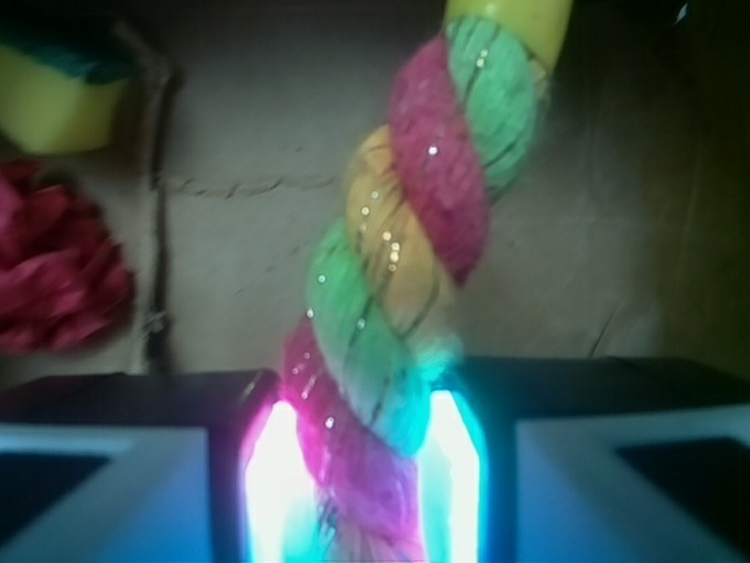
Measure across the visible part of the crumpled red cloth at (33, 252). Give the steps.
Real size ≈ 6.5 cm
Edge pixels: (20, 160), (47, 350)
Size in pixels = sqrt((47 - 20)^2 + (350 - 160)^2) = 192 px
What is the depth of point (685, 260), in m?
0.17
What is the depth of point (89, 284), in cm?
14.2
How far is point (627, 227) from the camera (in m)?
0.17
